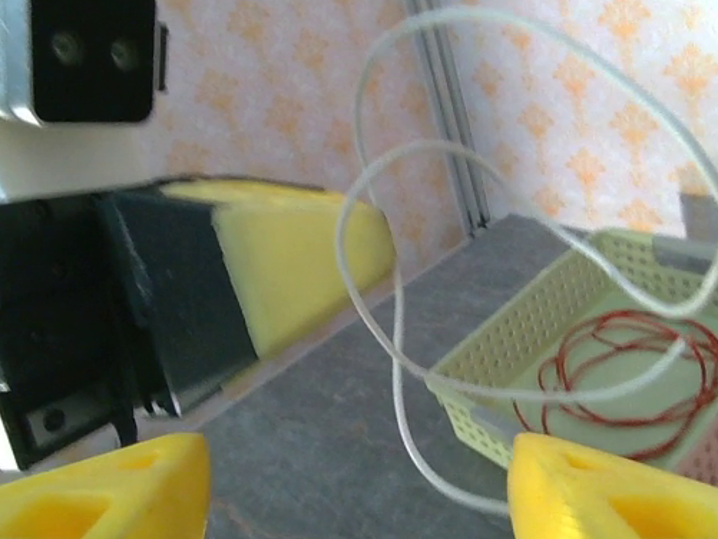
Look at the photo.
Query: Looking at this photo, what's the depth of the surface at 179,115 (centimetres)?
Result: roughly 66.1 centimetres
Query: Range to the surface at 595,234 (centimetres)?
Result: roughly 62.0 centimetres
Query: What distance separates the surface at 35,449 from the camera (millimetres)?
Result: roughly 142 millimetres
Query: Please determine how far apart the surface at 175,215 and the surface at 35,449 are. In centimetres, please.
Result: roughly 7.1 centimetres
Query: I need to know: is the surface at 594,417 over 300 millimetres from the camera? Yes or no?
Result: yes
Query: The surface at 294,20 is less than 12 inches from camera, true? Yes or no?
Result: no
